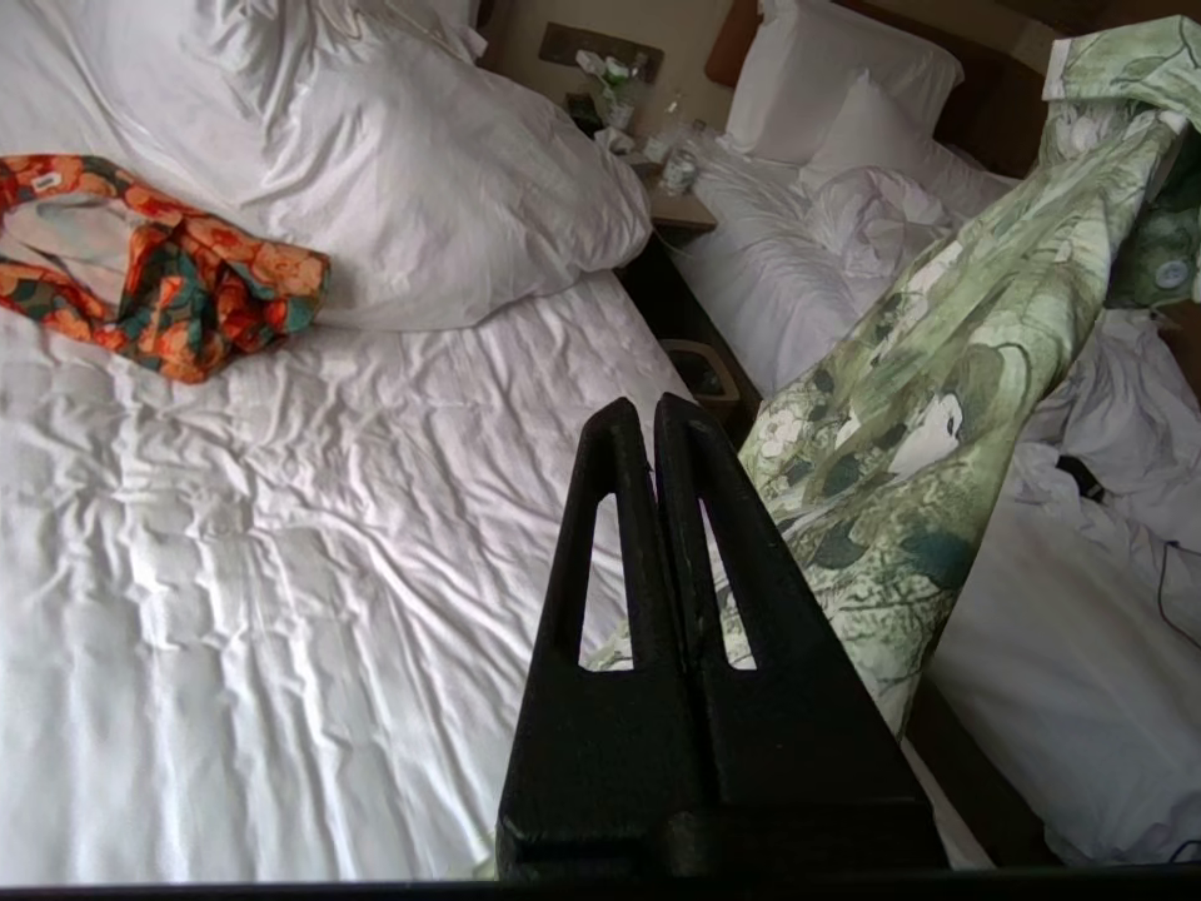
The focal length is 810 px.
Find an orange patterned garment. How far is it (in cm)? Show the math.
Location: (136, 268)
Edges: (97, 345), (163, 194)
Size in the image = sqrt((163 - 97)**2 + (345 - 194)**2) = 165 px
Actual size ~ 20.5 cm
Depth = focal length * actual size / size in the image = 810 * 20.5 / 165 = 100.6 cm
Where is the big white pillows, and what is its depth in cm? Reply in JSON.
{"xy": [424, 164], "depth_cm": 110.6}
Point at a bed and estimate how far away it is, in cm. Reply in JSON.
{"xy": [148, 565], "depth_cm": 79.3}
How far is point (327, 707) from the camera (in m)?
0.750
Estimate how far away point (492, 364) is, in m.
1.200
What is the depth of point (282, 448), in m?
0.960
